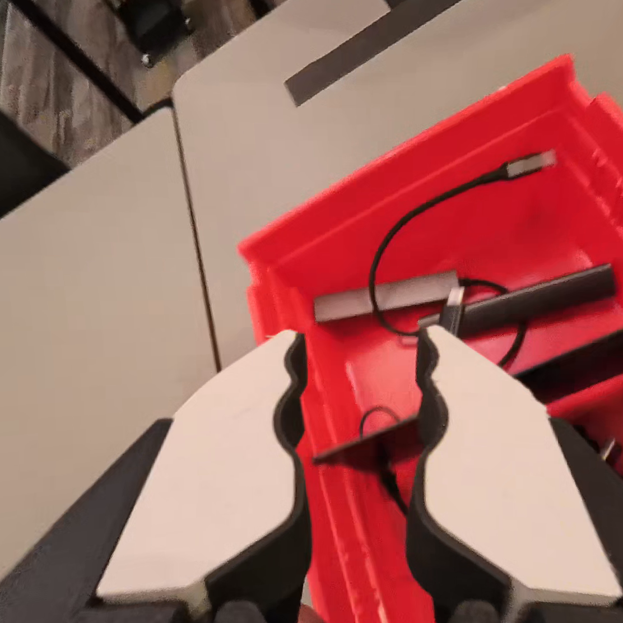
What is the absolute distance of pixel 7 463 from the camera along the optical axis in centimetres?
49.5

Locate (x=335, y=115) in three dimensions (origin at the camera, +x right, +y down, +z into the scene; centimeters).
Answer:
(2.9, -18.9, 47.4)

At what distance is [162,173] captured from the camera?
0.584 metres

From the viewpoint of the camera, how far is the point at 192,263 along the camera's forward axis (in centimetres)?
49.2

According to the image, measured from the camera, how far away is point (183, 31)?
2291 millimetres

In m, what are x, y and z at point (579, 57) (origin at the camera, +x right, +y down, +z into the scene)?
(0.215, -0.198, 0.364)

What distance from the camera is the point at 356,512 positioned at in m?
0.237

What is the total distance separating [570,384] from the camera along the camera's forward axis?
8.96 inches

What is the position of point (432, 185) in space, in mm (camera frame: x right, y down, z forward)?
(79, -77, 288)

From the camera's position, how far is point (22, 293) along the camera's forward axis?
62.1cm

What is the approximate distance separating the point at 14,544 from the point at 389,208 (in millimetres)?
464

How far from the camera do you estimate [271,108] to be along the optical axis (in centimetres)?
52.8

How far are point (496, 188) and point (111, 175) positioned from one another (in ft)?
1.672

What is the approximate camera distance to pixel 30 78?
9.463ft
